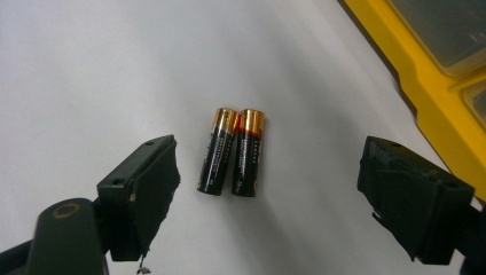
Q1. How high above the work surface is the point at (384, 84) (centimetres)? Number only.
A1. 0.0

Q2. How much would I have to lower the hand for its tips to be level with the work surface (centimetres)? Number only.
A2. 4.0

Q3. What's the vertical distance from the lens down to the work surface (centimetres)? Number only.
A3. 15.1

